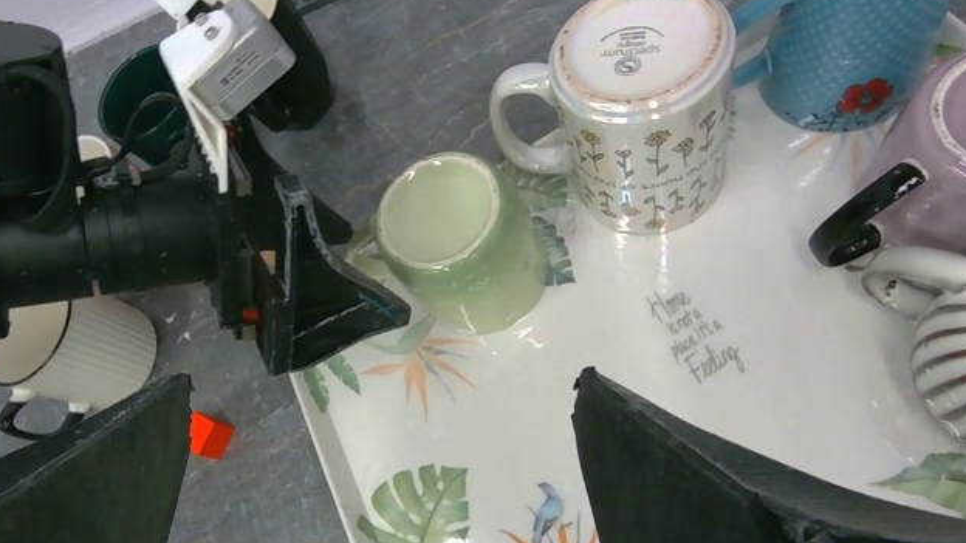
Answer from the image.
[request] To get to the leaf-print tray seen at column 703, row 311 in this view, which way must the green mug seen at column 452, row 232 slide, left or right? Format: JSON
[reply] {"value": "right"}
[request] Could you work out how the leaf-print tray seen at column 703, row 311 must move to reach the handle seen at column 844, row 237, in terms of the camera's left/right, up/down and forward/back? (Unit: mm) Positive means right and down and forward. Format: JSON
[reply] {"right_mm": 42, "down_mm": -36, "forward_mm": -57}
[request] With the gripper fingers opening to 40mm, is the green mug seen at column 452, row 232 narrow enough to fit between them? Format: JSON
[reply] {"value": false}
